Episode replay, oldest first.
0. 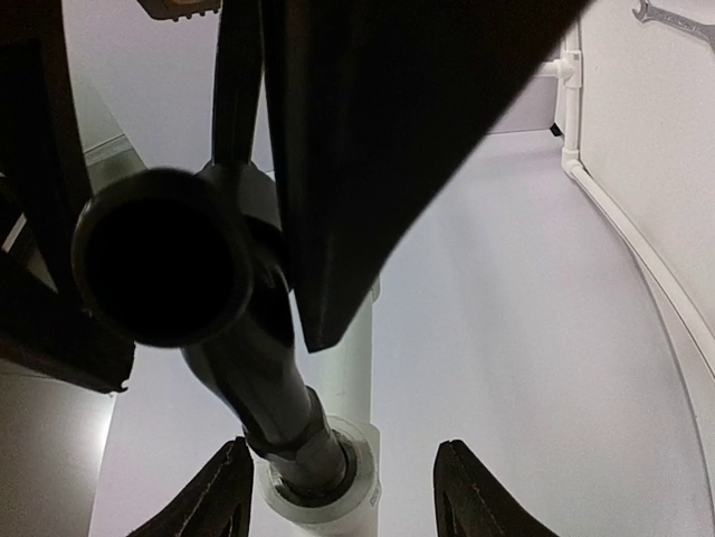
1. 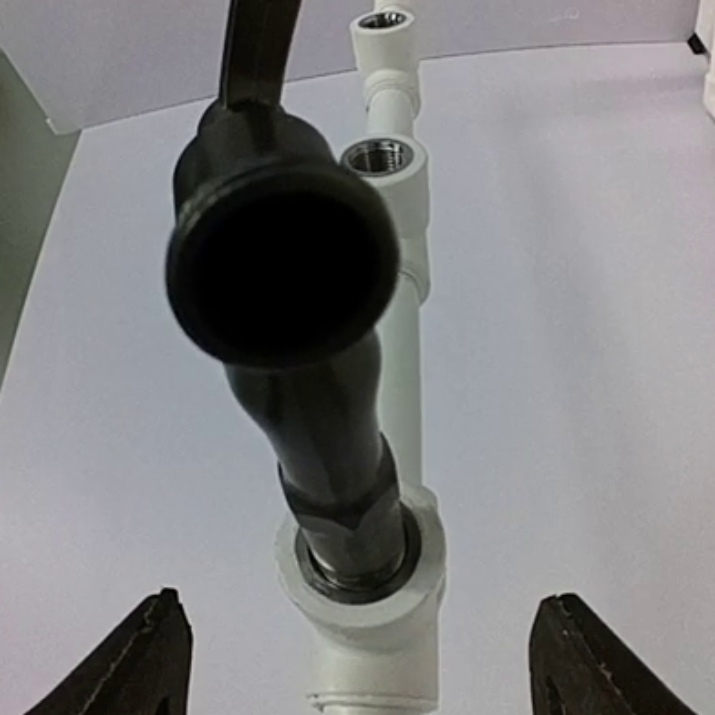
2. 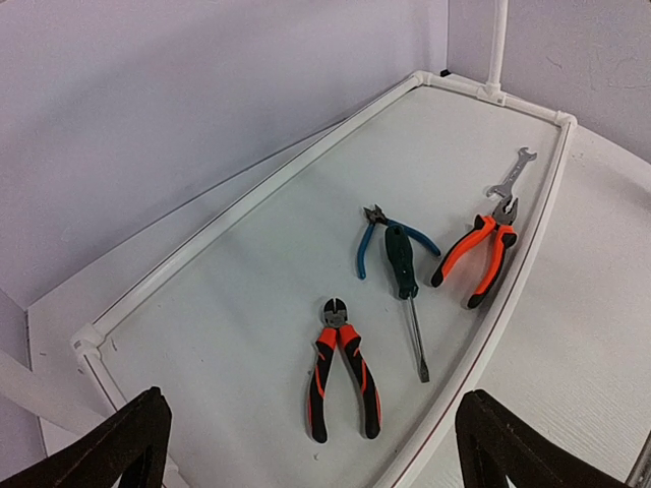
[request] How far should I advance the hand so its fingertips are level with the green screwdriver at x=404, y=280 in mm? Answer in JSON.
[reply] {"answer_mm": 261}
